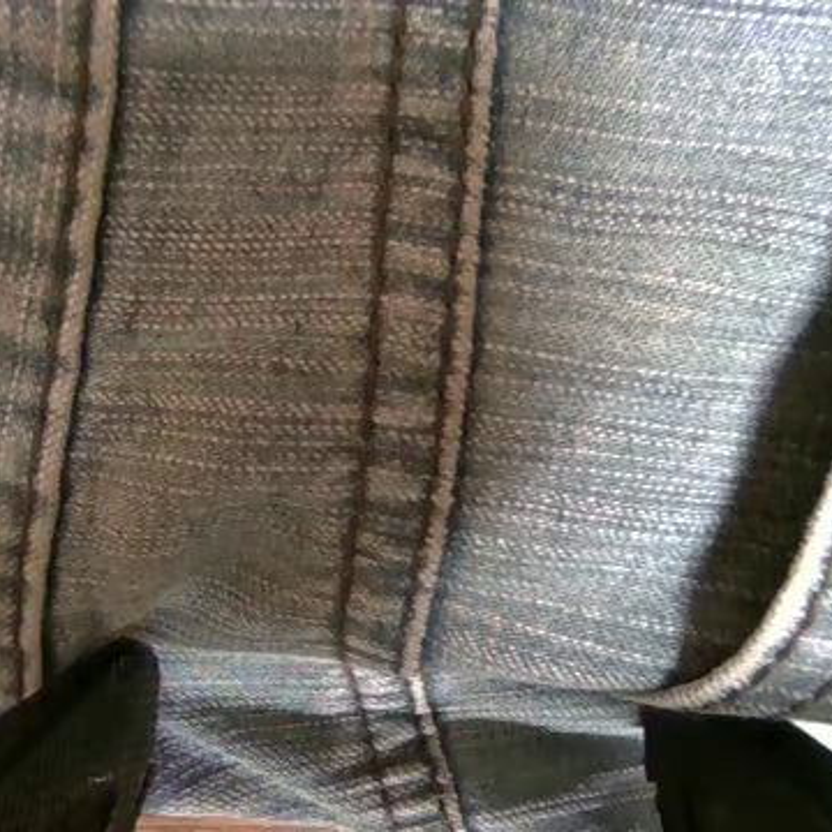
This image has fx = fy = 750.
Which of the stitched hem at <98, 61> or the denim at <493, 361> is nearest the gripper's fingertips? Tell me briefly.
It would be the denim.
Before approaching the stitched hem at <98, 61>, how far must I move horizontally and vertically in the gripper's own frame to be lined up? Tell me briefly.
It's 3.0 cm to the left and 7.1 cm up.
